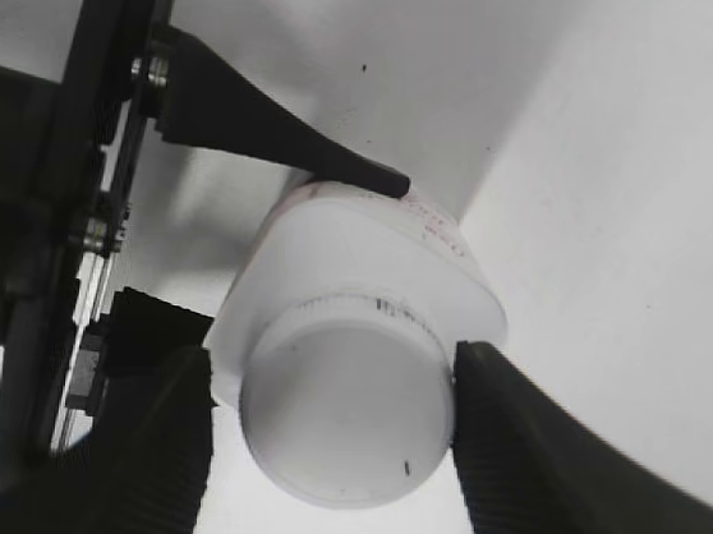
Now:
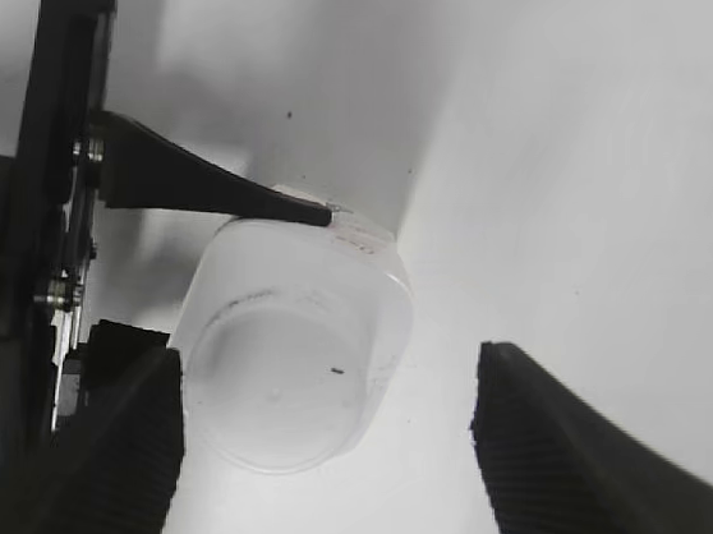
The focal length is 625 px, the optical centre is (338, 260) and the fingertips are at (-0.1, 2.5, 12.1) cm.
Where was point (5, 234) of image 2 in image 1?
[40, 174]
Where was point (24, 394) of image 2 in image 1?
[38, 358]
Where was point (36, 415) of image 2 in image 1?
[46, 381]
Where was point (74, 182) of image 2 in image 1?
[123, 117]
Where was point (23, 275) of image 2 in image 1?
[55, 223]
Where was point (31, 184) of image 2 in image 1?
[77, 110]
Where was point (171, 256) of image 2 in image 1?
[212, 217]
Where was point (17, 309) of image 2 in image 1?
[43, 264]
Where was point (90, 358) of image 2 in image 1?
[111, 333]
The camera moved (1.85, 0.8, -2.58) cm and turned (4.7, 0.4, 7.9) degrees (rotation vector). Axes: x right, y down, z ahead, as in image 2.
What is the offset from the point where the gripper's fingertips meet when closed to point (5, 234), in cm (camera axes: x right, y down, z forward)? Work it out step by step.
In image 1: (40, 174)
Lens distortion: small
Corrected for the turn = (40, 174) rotated by (-4.7, -0.4, -7.9) degrees = (31, 267)
Shift in y = 267 - 234 = 33 px
Pixels from centre = 267 - 260 = 7 px
Depth = (focal length * move down - pixels from centre * move ahead) / shift = (625 * 0.8 - 7 * (-2.58)) / 33 = (500 - (-18.06)) / 33 = 518.06 / 33 = 15.7 cm
Right of the camera = (x - centre x) * depth / focal length = (5 - 338) * 15.7 / 625 = -8.4 cm
Down from the camera = (y - centre y) * depth / focal length = (234 - 260) * 15.7 / 625 = -0.7 cm
From the fingertips = (right, down, depth) - fingertips = (-8.4, -0.7, 15.7) - (-0.1, 2.5, 12.1) = (-8.3, -3.2, 3.6) cm
Between the fingers? no
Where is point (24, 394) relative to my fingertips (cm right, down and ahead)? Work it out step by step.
In image 1: (38, 358)
Lens distortion: small
Corrected for the turn = (38, 358) rotated by (-4.7, -0.4, -7.9) degrees = (47, 453)
Shift in y = 453 - 394 = 59 px
Pixels from centre = 453 - 260 = 193 px
Depth = (focal length * move down - pixels from centre * move ahead) / shift = (625 * 0.8 - 193 * (-2.58)) / 59 = (500 - (-497.94)) / 59 = 997.94 / 59 = 16.9 cm
Right of the camera = (x - centre x) * depth / focal length = (24 - 338) * 16.9 / 625 = -8.5 cm
Down from the camera = (y - centre y) * depth / focal length = (394 - 260) * 16.9 / 625 = 3.6 cm
From the fingertips = (right, down, depth) - fingertips = (-8.5, 3.6, 16.9) - (-0.1, 2.5, 12.1) = (-8.4, 1.1, 4.8) cm
Between the fingers? no
